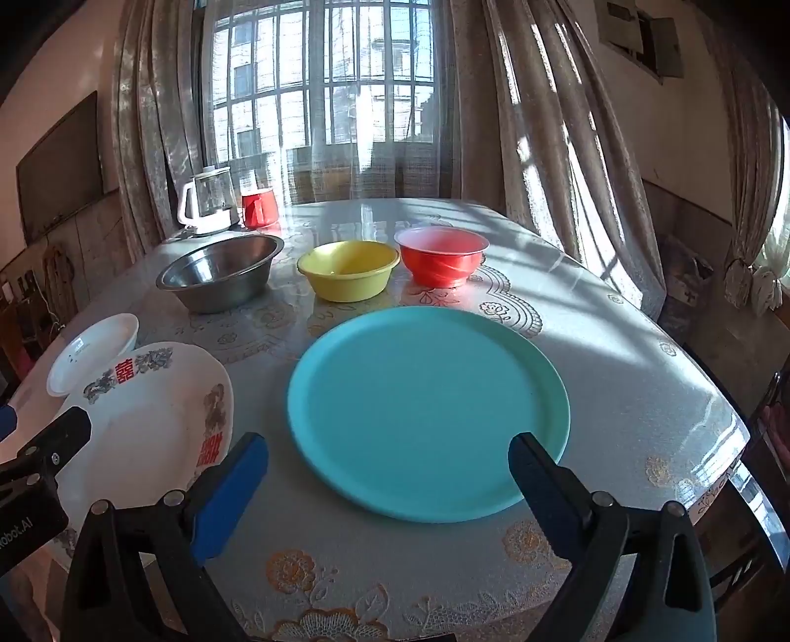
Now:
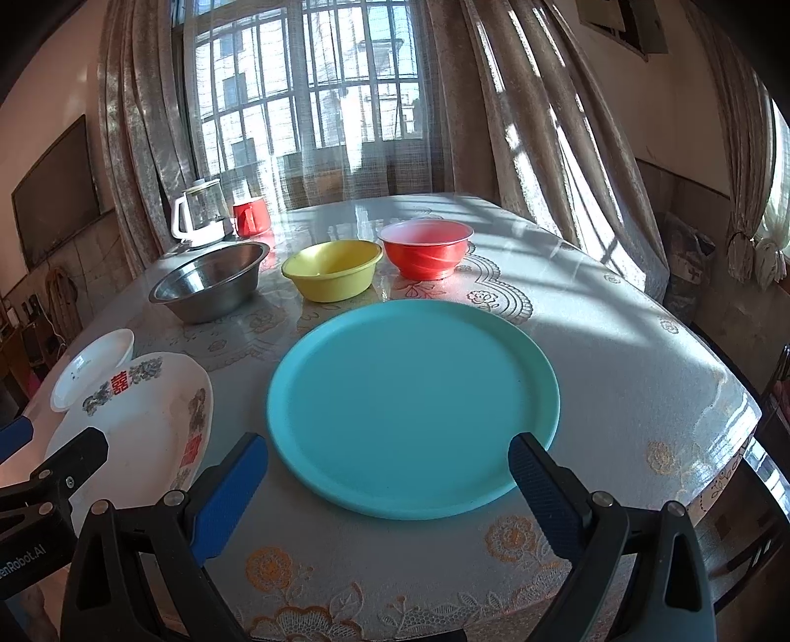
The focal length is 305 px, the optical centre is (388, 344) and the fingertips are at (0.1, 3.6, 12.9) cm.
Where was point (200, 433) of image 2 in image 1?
[220, 431]
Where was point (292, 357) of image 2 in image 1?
[310, 356]
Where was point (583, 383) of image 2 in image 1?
[589, 399]
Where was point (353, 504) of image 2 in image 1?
[377, 507]
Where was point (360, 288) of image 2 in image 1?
[374, 290]
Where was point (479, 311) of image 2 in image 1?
[493, 322]
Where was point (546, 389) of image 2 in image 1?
[557, 403]
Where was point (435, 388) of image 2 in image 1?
[453, 396]
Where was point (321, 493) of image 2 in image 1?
[346, 495]
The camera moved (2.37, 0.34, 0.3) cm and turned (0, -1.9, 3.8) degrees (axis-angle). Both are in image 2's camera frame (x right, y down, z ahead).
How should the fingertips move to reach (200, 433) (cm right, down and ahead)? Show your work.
Match in image 1: (220, 431)
Lens distortion: too large to triangulate
Depth by eye ≈ 14.9 cm
Right of the camera ≈ -11.1 cm
Down from the camera ≈ 5.2 cm
From the fingertips = (right, down, depth) - fingertips = (-11.1, 5.2, 14.9) - (0.1, 3.6, 12.9) = (-11.2, 1.6, 2.0) cm
Between the fingers? no
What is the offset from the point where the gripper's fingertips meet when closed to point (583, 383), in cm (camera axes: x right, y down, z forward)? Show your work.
Match in image 1: (589, 399)
Lens distortion: too large to triangulate
Depth by eye ≈ 20.0 cm
Right of the camera ≈ 15.1 cm
Down from the camera ≈ 3.0 cm
From the fingertips = (right, down, depth) - fingertips = (15.1, 3.0, 20.0) - (0.1, 3.6, 12.9) = (15.0, -0.6, 7.1) cm
Between the fingers? no
